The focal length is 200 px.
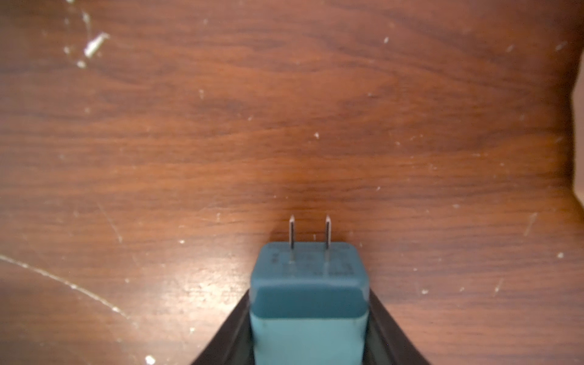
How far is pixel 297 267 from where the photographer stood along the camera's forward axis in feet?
0.240

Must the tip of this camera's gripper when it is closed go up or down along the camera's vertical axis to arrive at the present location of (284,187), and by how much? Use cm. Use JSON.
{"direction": "up", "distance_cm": 4.9}

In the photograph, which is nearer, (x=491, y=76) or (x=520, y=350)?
(x=491, y=76)

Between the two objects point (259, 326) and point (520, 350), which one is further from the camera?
point (520, 350)

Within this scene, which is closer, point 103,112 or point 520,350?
point 103,112

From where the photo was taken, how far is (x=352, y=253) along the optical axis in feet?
0.263

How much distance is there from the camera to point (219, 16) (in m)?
0.074

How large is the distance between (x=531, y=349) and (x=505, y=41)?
0.139 meters

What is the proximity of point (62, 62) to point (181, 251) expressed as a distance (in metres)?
0.081

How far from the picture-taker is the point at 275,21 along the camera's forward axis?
7.5cm

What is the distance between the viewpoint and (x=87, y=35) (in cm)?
7.5

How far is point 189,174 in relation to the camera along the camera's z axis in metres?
0.085

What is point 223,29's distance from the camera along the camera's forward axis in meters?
0.075

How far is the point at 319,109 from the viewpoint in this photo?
0.265ft

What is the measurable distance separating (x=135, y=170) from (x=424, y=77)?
0.121m

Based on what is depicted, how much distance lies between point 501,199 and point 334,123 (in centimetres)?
7.9

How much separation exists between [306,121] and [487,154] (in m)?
0.076

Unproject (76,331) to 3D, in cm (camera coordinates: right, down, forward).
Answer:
(-10.8, 6.8, 10.0)

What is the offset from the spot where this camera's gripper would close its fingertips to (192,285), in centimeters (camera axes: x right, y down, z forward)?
(-5.3, -0.7, 0.1)

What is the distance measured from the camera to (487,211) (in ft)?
0.294

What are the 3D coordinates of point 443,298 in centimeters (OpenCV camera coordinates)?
(7.0, 5.1, 9.8)

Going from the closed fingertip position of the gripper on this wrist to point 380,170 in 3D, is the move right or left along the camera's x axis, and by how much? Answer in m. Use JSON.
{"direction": "right", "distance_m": 0.030}

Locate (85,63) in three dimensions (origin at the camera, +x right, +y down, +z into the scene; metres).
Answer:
(-0.079, -0.042, 0.077)

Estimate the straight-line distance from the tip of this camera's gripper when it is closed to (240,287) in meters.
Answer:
0.032
